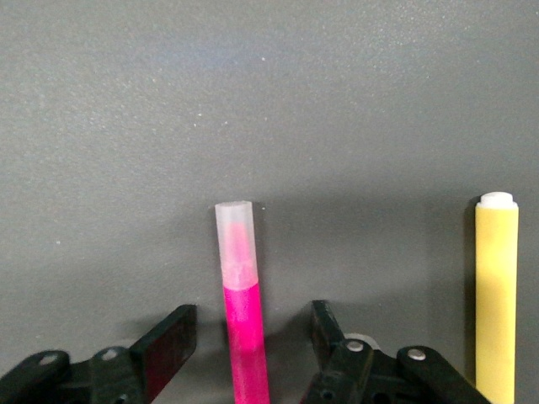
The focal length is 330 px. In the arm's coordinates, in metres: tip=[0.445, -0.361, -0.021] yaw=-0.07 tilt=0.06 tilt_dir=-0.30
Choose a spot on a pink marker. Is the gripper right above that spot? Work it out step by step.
Pink marker: at (242, 312)
Spot straight below the gripper: (251, 328)
Gap right in the picture: about -0.002 m
Gap up in the picture: about 0.020 m
Picture right, in the arm's axes = (cos(yaw), sin(yaw)) = (cos(-0.07), sin(-0.07)) = (0.998, -0.070)
Picture up, in the arm's axes = (-sin(yaw), cos(yaw)) = (0.070, 0.998)
Move = gap right * picture right + gap up * picture up = -0.002 * (0.998, -0.070) + 0.020 * (0.070, 0.998) = (-0.001, 0.020) m
Target = tip + move = (0.445, -0.361) + (-0.001, 0.020) = (0.444, -0.341) m
Length of the move = sqrt((-0.001)^2 + 0.020^2) = 0.02002 m
Lined up (within 0.02 m)? 0.02002 >= 0.02, so no
